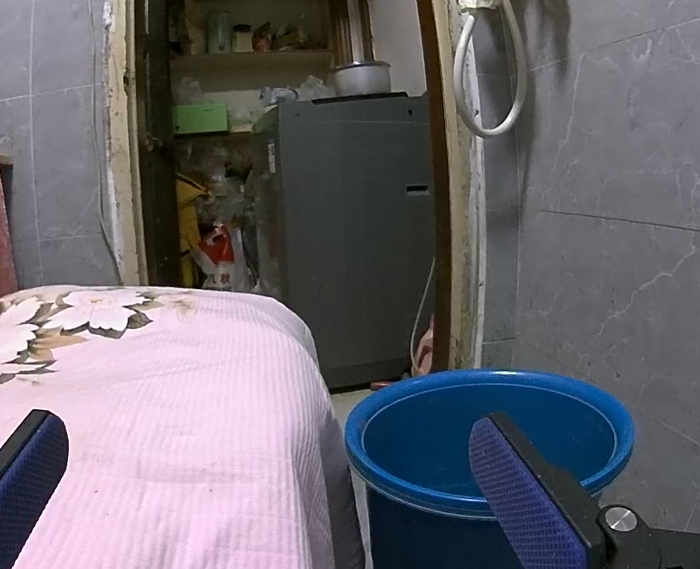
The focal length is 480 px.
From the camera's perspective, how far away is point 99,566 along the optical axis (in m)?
0.144

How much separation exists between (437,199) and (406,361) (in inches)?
21.49

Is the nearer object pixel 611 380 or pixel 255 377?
pixel 255 377

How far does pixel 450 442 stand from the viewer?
0.530m

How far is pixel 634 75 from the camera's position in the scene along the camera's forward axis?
61.6 cm

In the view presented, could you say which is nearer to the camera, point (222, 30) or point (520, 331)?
point (520, 331)

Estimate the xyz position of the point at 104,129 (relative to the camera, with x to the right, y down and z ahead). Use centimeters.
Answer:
(-45.4, -29.6, 78.9)

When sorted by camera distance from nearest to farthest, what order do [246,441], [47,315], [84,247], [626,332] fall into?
1. [246,441]
2. [47,315]
3. [626,332]
4. [84,247]

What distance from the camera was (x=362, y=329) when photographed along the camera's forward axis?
1.391m

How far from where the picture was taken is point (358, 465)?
1.181 feet

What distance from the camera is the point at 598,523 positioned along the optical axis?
2.82 inches

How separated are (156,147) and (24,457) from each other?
1.679 m

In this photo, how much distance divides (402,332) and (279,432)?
1.191 meters

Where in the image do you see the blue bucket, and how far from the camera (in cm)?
(439, 445), 52.8 cm

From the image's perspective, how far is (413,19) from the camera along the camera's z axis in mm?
1442

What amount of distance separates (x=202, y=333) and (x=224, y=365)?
0.072 metres

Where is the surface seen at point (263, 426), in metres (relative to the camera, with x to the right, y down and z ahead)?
(-0.045, 0.078, 0.251)

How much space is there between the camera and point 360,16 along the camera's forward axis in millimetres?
1893
